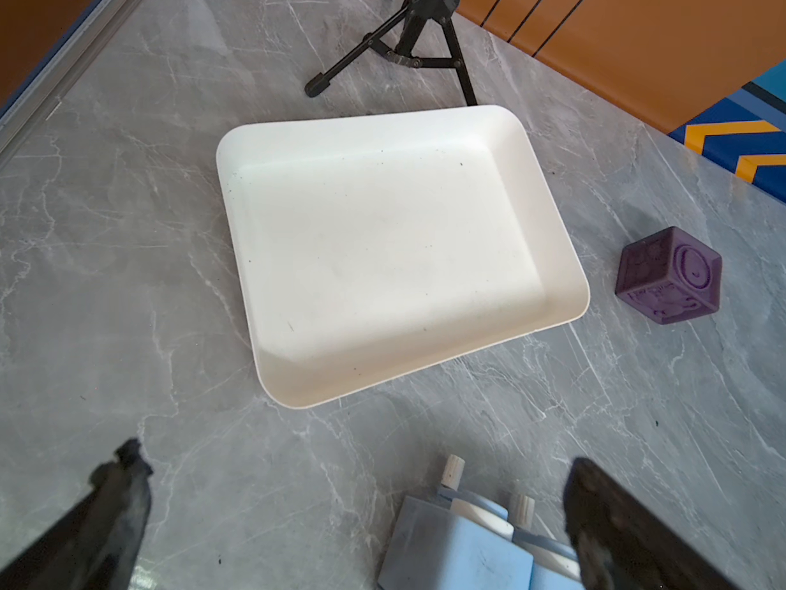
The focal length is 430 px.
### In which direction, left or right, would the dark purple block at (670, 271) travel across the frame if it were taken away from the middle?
right

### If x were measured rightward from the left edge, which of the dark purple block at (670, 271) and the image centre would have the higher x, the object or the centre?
the object

